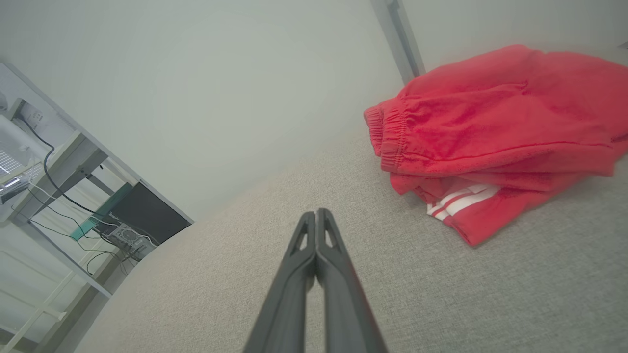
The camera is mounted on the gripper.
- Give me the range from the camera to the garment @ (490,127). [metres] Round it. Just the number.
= 0.19
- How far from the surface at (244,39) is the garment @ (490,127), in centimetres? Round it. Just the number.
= 69
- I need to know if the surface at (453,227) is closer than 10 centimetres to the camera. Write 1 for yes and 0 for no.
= 0
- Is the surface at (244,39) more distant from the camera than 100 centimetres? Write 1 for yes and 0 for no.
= 0
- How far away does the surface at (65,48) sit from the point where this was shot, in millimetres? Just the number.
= 653
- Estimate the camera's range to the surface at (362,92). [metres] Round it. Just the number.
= 0.74
